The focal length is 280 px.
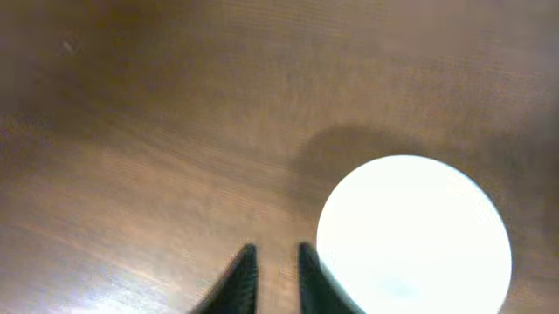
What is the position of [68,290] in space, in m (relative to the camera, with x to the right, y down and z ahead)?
(-0.200, 0.125, 0.264)

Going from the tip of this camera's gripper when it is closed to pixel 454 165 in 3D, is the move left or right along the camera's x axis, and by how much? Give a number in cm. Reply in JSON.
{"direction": "right", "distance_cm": 14.9}

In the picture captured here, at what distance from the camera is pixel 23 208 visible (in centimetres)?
29.4

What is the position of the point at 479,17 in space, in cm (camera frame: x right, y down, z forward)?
(19.2, -13.5, 27.0)

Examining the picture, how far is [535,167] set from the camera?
0.754ft

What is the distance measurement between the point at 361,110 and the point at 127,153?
0.783 ft

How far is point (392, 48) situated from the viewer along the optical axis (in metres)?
0.276

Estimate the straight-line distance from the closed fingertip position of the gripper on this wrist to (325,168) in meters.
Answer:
0.168

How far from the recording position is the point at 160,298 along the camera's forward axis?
0.250 meters

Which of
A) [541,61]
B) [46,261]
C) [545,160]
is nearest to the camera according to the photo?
[545,160]

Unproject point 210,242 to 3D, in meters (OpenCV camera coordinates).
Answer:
(-0.064, 0.076, 0.255)

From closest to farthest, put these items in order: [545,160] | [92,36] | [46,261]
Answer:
[545,160] → [46,261] → [92,36]

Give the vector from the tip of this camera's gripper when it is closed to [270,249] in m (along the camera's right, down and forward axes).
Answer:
(-0.008, 0.046, 0.151)

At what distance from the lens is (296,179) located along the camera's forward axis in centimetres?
25.8

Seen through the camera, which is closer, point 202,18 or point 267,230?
point 267,230

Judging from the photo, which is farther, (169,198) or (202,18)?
(202,18)

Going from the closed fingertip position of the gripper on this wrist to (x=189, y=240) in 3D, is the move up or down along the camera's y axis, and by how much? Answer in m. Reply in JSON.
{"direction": "down", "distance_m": 0.042}

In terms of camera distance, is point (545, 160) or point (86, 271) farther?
point (86, 271)

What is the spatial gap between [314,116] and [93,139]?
0.236 meters

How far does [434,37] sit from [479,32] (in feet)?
0.134

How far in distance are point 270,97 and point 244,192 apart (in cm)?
9.7

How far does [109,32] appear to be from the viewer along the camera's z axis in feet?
1.110

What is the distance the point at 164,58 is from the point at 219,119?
0.104m

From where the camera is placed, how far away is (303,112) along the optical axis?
273mm

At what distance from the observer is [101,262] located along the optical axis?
266 millimetres

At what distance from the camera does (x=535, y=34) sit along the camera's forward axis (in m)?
0.258

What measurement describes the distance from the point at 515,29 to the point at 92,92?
439 millimetres
